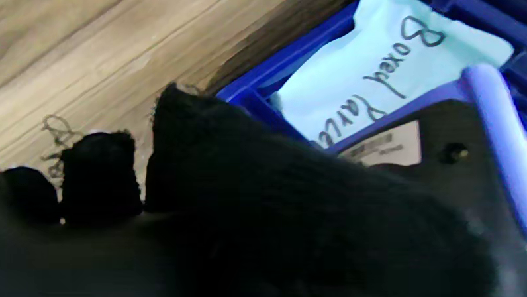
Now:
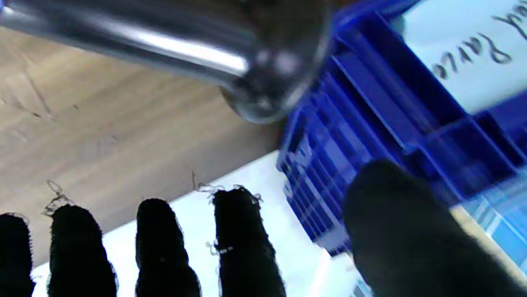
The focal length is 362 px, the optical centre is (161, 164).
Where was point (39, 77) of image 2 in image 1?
out of view
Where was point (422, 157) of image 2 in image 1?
hidden
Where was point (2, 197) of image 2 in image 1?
out of view
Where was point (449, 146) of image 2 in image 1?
hidden
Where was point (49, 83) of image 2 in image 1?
out of view
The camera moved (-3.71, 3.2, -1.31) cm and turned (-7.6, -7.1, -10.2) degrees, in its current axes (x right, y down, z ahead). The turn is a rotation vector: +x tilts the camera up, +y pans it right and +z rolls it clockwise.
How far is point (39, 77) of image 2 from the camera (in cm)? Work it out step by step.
Match in image 1: out of view, so can't triangulate
Estimated depth: about 19.6 cm
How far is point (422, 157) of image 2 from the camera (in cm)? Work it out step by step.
Match in image 1: hidden, so can't triangulate
Estimated depth: about 20.1 cm
